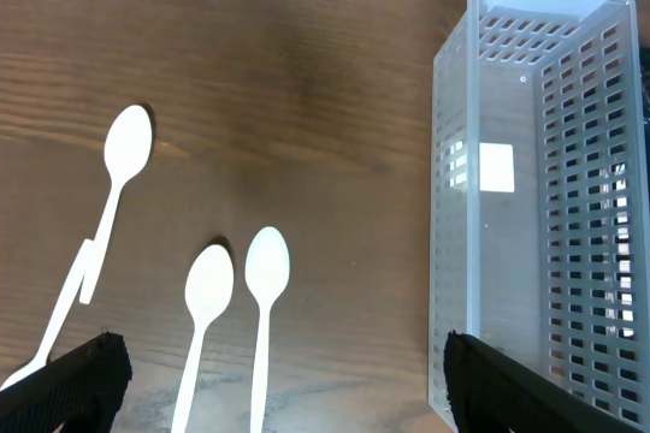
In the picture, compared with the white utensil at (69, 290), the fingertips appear lower.
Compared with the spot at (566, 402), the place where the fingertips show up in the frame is higher.
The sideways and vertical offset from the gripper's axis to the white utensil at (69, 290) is 175mm left and 123mm down.
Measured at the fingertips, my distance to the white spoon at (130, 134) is 287mm.
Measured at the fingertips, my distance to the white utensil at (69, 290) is 286mm.
